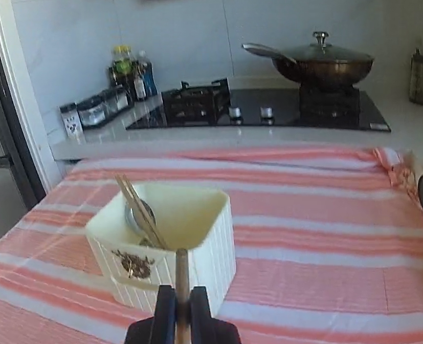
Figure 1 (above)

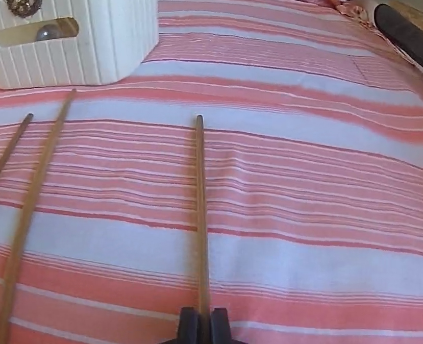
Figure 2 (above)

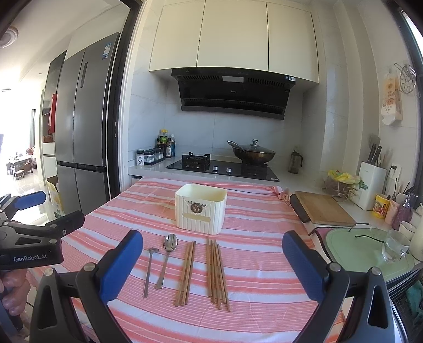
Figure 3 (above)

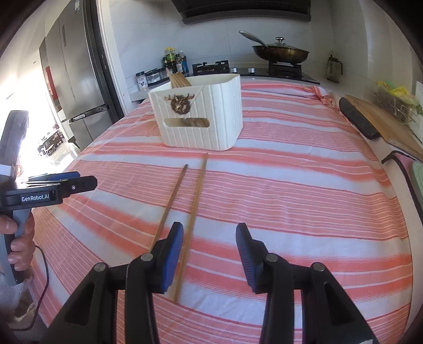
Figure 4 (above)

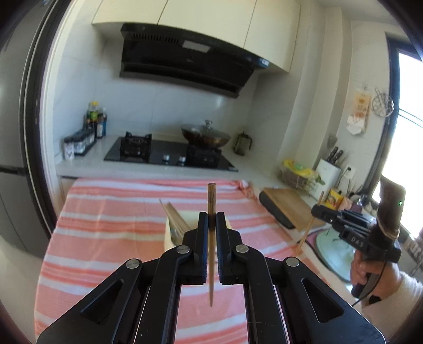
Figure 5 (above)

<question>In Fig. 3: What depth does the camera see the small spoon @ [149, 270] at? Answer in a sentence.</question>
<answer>Its depth is about 0.346 metres.</answer>
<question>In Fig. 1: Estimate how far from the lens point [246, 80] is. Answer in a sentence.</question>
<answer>I'd estimate 1.245 metres.</answer>
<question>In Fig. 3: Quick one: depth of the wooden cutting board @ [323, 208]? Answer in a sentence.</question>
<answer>The depth is 0.599 metres.</answer>
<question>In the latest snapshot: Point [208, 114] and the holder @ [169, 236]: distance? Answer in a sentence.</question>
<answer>The distance is about 1.099 metres.</answer>
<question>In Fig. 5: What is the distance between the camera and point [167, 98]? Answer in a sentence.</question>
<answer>It's roughly 1.085 metres from the lens.</answer>
